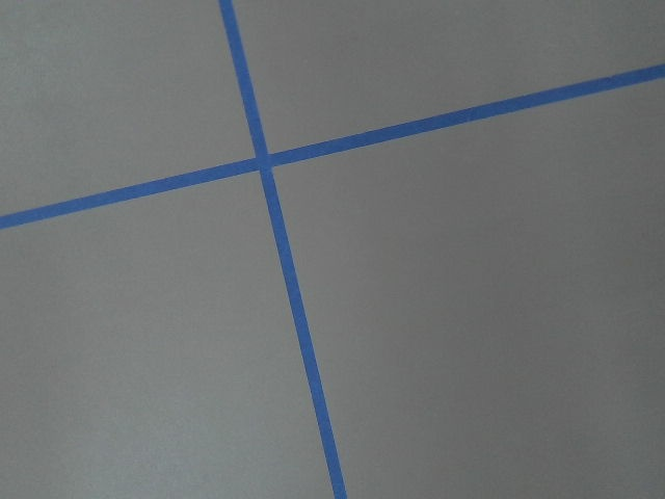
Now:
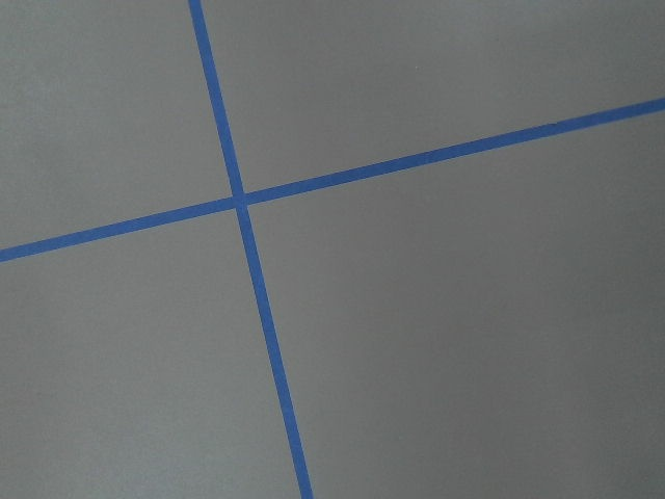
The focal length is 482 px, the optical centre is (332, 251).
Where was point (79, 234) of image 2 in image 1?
[90, 198]
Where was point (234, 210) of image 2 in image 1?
[257, 172]
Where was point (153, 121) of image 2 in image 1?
[168, 73]
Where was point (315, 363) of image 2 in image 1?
[344, 337]
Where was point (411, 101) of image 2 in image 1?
[452, 51]
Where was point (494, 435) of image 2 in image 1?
[533, 412]
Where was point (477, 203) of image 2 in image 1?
[522, 165]
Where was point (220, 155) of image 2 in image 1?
[242, 112]
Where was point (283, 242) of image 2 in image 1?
[310, 208]
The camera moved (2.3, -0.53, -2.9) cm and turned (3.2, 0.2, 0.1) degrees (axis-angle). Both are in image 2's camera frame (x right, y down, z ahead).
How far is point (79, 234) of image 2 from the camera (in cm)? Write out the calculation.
Same point in image 1: (90, 198)
Lens distortion: small
Corrected for the turn = (90, 198) rotated by (-3.2, -0.2, -0.1) degrees = (89, 225)
Shift in x = 89 - 79 = 10 px
Pixels from centre = 89 - 332 = -243 px
Depth = (focal length * move right - pixels from centre * move ahead) / shift = (482 * 2.3 - (-243) * (-2.9)) / 10 = (1108.6 - 704.7) / 10 = 403.9 / 10 = 40.4 cm
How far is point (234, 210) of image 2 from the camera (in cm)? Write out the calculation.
Same point in image 1: (257, 172)
Lens distortion: small
Corrected for the turn = (257, 172) rotated by (-3.2, -0.2, -0.1) degrees = (256, 200)
Shift in x = 256 - 234 = 22 px
Pixels from centre = 256 - 332 = -76 px
Depth = (focal length * move right - pixels from centre * move ahead) / shift = (482 * 2.3 - (-76) * (-2.9)) / 22 = (1108.6 - 220.4) / 22 = 888.2 / 22 = 40.4 cm
